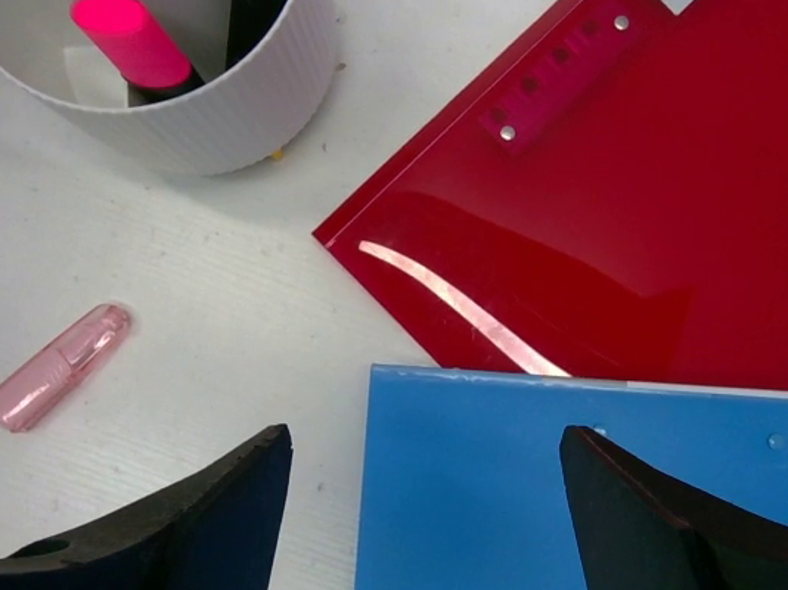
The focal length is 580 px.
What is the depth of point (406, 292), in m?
0.308
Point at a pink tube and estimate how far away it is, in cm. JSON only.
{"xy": [59, 368], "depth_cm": 30.4}
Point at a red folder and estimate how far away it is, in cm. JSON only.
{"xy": [661, 199], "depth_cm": 30.7}
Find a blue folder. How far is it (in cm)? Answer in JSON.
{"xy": [499, 539], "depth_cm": 28.1}
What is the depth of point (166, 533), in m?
0.081
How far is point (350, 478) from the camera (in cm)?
30.3
